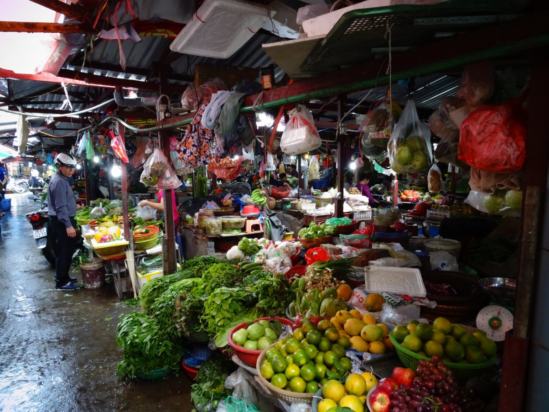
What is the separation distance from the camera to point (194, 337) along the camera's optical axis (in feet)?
12.0

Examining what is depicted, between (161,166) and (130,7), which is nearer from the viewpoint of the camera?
(130,7)

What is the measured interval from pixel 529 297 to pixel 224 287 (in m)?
2.57

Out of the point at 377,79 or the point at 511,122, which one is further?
the point at 377,79

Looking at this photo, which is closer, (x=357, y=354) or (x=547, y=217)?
(x=547, y=217)

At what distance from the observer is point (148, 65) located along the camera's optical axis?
16.1ft

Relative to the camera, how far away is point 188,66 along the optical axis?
436cm

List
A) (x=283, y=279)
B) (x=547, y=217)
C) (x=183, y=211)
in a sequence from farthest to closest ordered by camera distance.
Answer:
1. (x=183, y=211)
2. (x=283, y=279)
3. (x=547, y=217)

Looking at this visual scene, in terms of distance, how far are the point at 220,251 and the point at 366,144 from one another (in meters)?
4.10

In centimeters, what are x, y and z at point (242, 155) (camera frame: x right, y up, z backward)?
(-52, 83, -516)

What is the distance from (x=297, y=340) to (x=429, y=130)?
221 centimetres

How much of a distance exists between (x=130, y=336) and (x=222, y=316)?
127 centimetres

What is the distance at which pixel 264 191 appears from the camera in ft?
25.0

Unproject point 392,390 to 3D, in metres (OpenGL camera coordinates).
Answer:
(0.64, -0.99, -1.69)

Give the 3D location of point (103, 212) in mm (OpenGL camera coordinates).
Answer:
(-4075, -152, -7484)

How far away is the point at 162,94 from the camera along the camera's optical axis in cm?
466

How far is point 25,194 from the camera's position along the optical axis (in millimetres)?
33938

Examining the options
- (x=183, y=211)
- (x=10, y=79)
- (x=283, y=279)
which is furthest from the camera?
(x=183, y=211)

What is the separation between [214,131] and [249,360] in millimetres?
2351

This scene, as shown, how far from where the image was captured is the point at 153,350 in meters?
3.52

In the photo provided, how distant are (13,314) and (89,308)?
44.0 inches

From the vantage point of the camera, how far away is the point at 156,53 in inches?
175

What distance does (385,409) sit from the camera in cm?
161
